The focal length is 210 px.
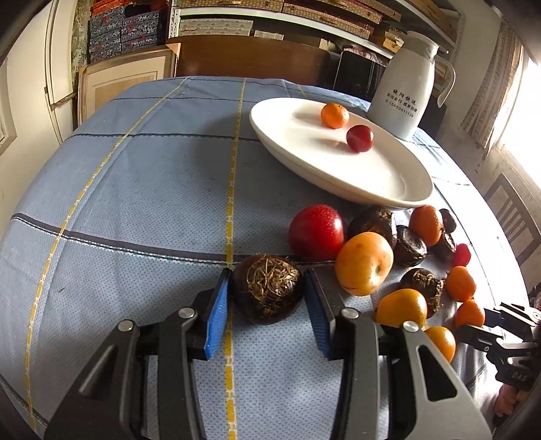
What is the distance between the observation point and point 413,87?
313mm

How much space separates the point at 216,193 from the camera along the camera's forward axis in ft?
0.579

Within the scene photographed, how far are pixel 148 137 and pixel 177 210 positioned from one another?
144mm

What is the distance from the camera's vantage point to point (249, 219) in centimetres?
16.5

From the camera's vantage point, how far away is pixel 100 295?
98mm

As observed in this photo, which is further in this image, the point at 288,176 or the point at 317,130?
the point at 317,130

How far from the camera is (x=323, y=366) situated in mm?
100

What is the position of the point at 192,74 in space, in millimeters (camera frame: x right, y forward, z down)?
(-398, 850, -786)

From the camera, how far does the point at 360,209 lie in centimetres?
19.6

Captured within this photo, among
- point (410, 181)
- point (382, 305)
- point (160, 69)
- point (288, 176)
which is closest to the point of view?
point (382, 305)

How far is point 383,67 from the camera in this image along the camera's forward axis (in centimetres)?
84.2

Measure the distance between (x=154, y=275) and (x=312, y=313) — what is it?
100 millimetres

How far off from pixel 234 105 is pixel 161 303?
335 millimetres

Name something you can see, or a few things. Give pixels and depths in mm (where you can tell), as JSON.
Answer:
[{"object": "small red fruit", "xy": [360, 138], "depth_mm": 247}, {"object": "dark brown water chestnut", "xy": [267, 289]}, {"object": "white oval plate", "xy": [338, 183], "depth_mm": 154}, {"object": "white jug", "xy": [402, 95], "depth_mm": 338}]

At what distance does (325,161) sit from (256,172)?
0.085m

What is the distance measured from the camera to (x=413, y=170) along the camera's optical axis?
243mm

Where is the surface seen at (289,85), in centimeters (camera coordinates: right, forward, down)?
(6.4, 49.8, -39.2)

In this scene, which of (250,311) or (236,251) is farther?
(236,251)
